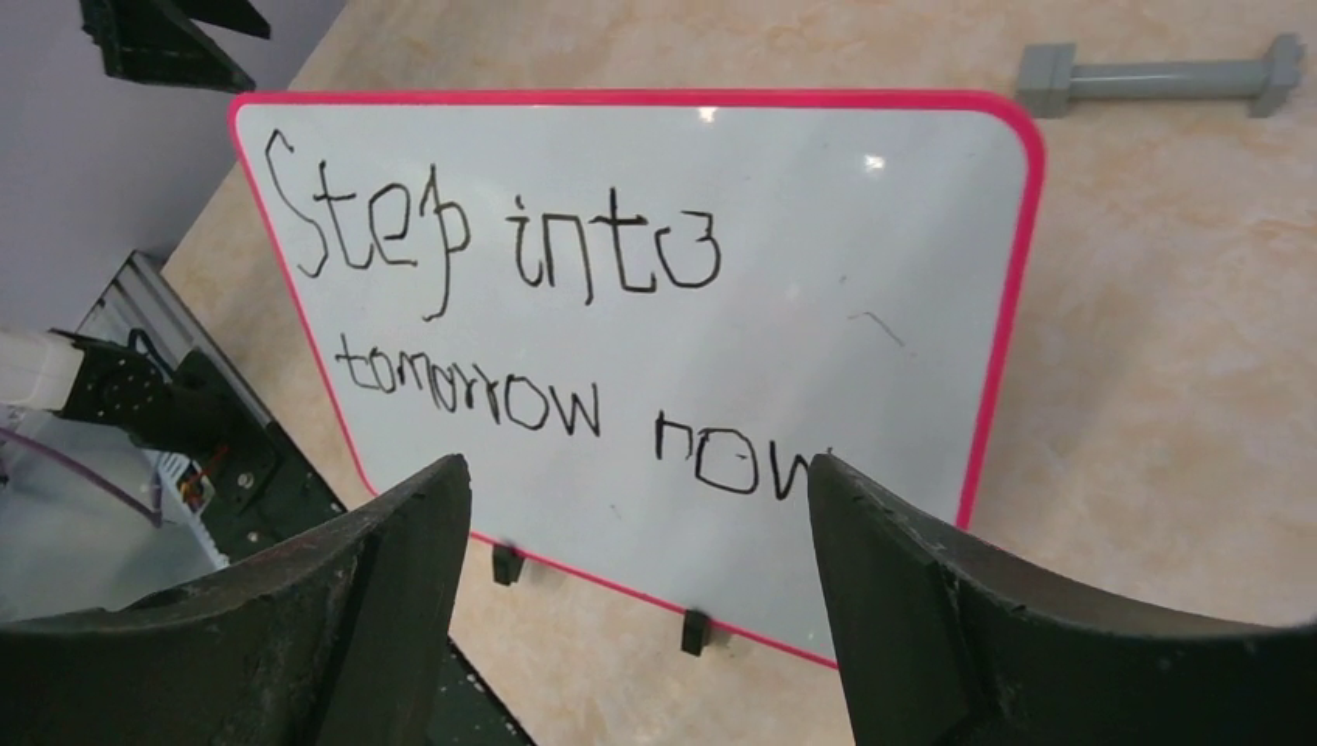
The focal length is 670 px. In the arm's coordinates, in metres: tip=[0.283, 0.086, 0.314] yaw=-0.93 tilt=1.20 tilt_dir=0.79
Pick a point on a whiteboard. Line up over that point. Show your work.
Whiteboard: at (747, 319)
Spot straight below the gripper: (825, 547)
Offset right in the image ≈ -0.003 m
Offset up in the image ≈ 0.086 m
Image right, in the arm's axes = (cos(yaw), sin(yaw)) = (cos(-0.93), sin(-0.93)) = (0.598, -0.802)
Image up, in the arm's axes = (-sin(yaw), cos(yaw)) = (0.802, 0.598)
Move = offset right × image right + offset up × image up = -0.003 × (0.598, -0.802) + 0.086 × (0.802, 0.598) = (0.067, 0.054) m
Goal = tip + move = (0.283, 0.086) + (0.067, 0.054) = (0.350, 0.140) m
Length of the move = √(0.067² + 0.054²) = 0.086 m
Already lined up (within 0.02 m)? 0.086 ≥ 0.02, so no
